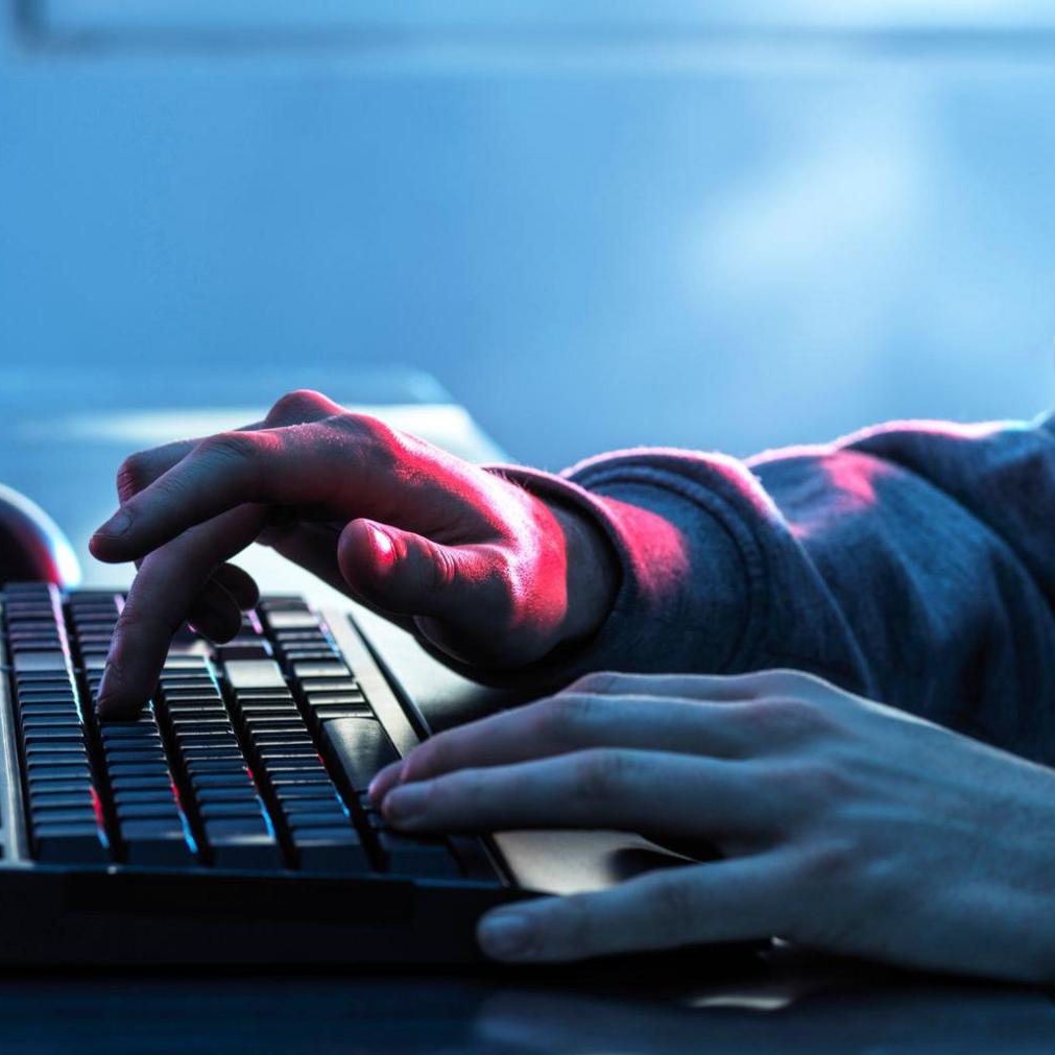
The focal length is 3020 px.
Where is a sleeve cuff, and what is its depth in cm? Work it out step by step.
Location: (654, 569)
Edges: (636, 671), (685, 453)
Apparent size = √((685 - 636)² + (671 - 453)²) = 223 px
Actual size ≈ 7.0 cm
Distance = focal length × actual size / apparent size = 3020 × 7.0 / 223 = 94.8 cm
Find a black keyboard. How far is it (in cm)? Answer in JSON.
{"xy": [140, 798], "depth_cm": 71.3}
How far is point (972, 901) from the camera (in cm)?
69.0
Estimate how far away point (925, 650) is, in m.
1.012
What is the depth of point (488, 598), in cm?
84.9
